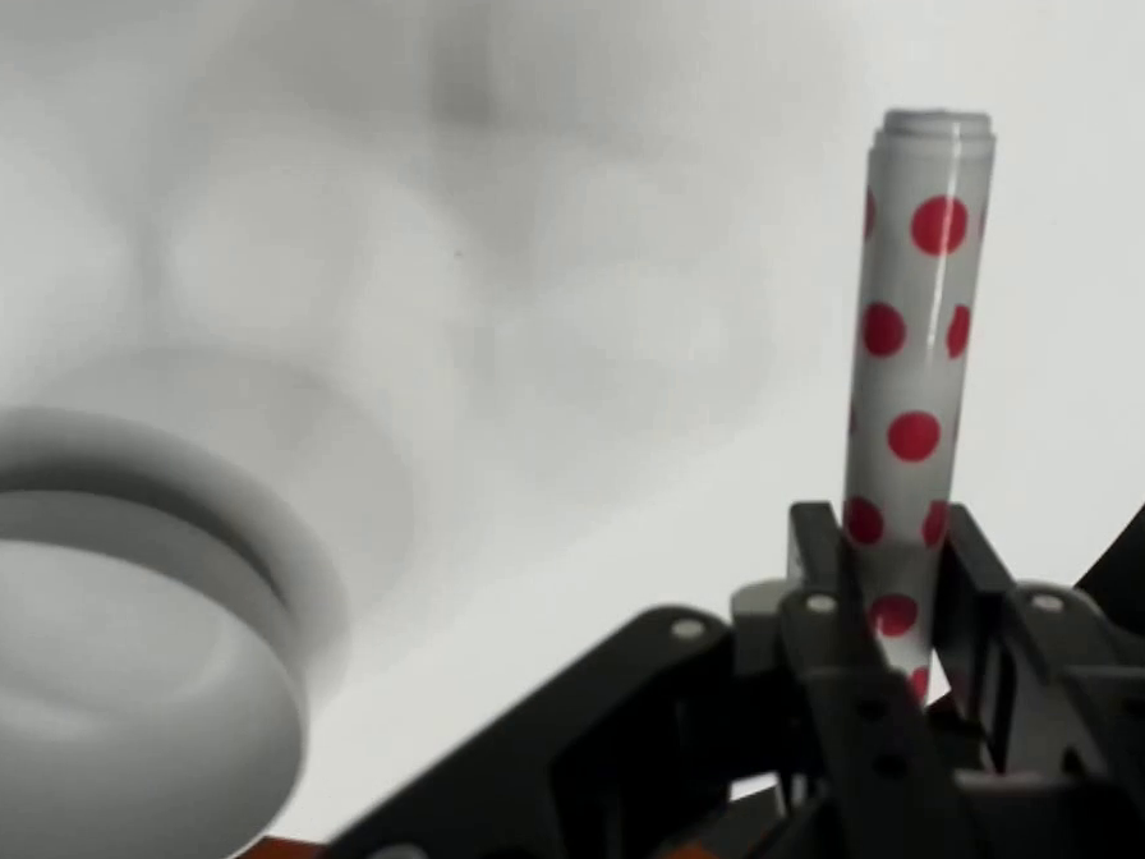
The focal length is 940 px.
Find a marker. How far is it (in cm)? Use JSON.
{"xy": [915, 334], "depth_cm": 13.3}
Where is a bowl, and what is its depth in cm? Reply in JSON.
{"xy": [49, 729], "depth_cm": 37.4}
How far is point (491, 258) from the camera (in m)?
0.326
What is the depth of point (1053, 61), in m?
0.334
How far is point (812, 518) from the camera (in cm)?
16.1
